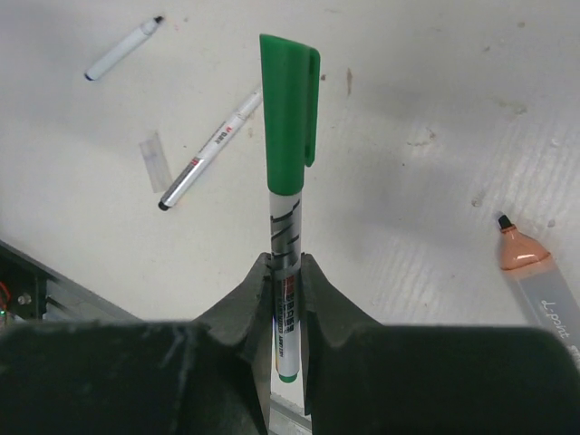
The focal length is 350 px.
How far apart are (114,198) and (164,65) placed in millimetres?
122

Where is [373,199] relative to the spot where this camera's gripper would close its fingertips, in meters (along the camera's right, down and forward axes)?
(0.051, -0.030, 0.062)

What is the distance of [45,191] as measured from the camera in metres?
0.344

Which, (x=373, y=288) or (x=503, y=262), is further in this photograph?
(x=373, y=288)

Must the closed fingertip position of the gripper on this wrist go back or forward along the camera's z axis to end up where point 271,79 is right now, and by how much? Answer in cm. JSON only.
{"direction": "back", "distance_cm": 6.4}

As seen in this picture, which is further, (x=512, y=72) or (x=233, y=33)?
(x=233, y=33)

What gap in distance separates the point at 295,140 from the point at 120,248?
0.272 meters

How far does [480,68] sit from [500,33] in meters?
0.017

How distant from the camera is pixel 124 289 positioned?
322 millimetres

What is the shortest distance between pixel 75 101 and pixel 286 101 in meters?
0.291

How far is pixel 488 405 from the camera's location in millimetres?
30

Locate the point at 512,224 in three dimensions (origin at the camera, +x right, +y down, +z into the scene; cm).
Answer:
(11.2, 0.2, 17.7)

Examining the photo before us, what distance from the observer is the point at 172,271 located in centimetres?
29.2

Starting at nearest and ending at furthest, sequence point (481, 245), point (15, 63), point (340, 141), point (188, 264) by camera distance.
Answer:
point (481, 245)
point (340, 141)
point (188, 264)
point (15, 63)

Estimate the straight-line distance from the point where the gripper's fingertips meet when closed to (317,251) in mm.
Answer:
86

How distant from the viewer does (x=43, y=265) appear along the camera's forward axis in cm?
37.2

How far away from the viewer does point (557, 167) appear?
0.171m

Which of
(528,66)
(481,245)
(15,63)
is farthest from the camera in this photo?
(15,63)

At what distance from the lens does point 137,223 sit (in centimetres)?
29.9

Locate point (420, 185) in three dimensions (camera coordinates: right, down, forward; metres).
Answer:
(0.073, -0.020, 0.198)

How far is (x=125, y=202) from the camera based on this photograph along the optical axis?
30.0 cm

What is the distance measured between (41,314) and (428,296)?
0.405 meters

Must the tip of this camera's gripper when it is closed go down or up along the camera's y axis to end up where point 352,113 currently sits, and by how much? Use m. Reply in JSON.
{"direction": "up", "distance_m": 0.080}

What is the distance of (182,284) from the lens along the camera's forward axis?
0.952 ft

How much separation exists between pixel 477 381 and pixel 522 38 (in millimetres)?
193

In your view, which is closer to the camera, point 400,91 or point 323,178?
point 400,91

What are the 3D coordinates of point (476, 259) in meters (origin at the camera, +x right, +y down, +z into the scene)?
(0.102, 0.022, 0.194)
